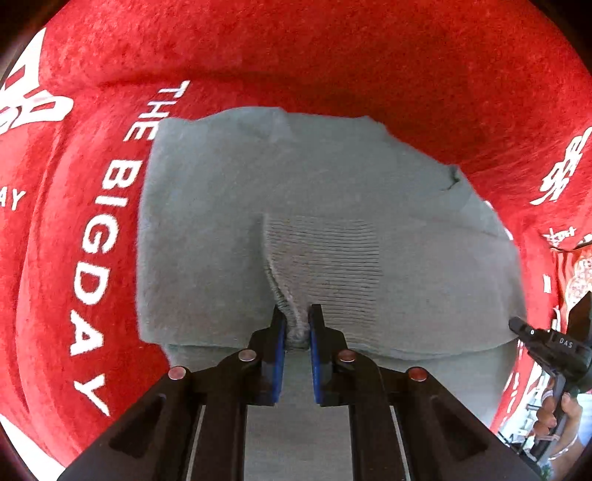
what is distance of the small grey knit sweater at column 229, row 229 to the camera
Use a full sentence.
The camera is separated from the small grey knit sweater at column 229, row 229 by 142 mm.

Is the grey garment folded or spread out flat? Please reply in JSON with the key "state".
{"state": "folded"}

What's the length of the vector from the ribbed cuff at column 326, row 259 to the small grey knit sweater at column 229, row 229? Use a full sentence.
A straight line from the ribbed cuff at column 326, row 259 to the small grey knit sweater at column 229, row 229 would be 65 mm long.

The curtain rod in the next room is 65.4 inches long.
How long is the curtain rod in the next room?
The curtain rod in the next room is 65.4 inches long.

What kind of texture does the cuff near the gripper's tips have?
It has a ribbed knit texture with fine parallel ridges.

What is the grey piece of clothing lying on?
It is lying on a red cloth with white lettering printed on it.

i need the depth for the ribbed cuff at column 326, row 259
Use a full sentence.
The z-distance from the camera to the ribbed cuff at column 326, row 259 is 145 mm.

